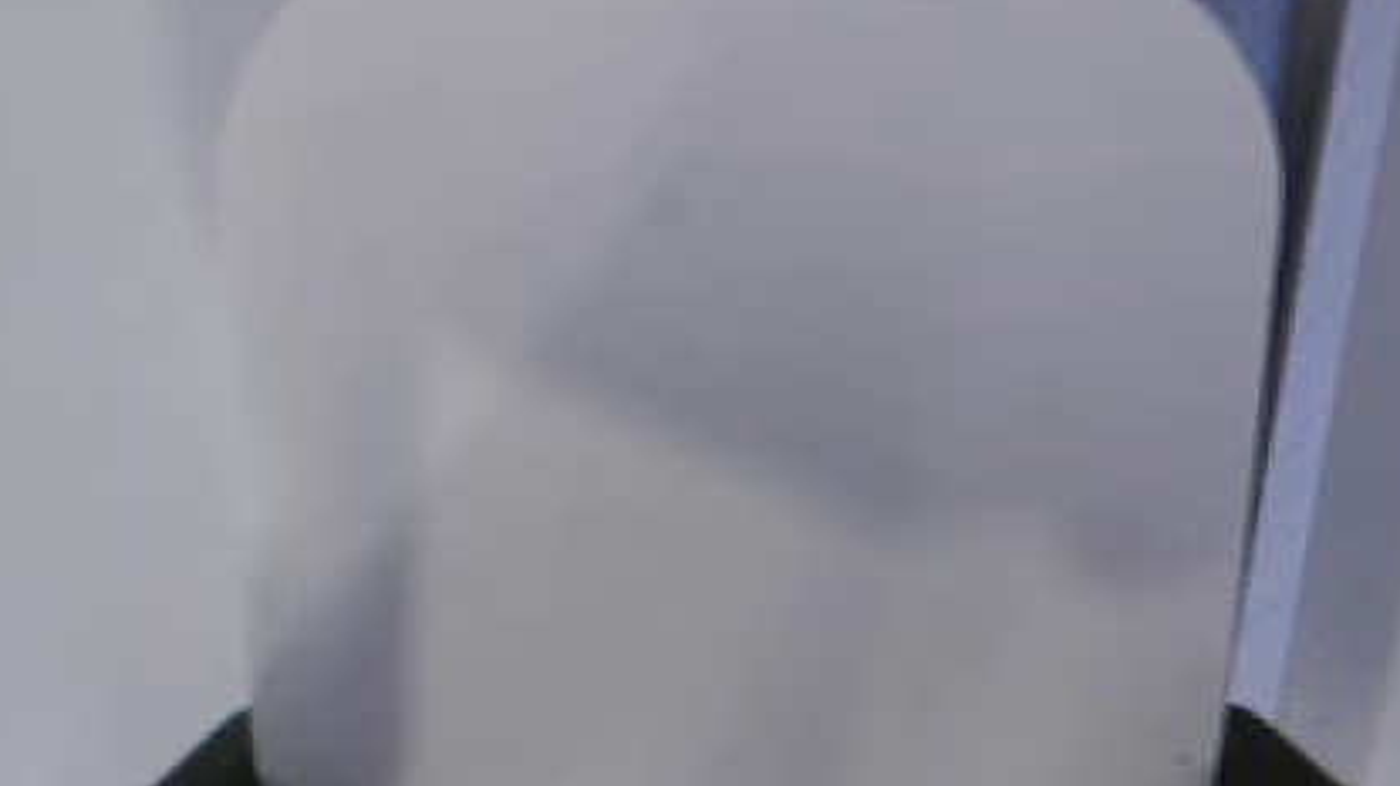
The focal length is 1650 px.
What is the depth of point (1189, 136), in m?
0.098
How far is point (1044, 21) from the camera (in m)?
0.096
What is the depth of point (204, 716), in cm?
13.3
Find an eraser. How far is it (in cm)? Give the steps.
Pixel: (740, 558)
Edge pixels: (261, 629), (1229, 629)
Apparent size = 1229 - 261 = 968 px
Actual size ≈ 6.1 cm
Depth = focal length * actual size / apparent size = 1650 * 6.1 / 968 = 10.4 cm
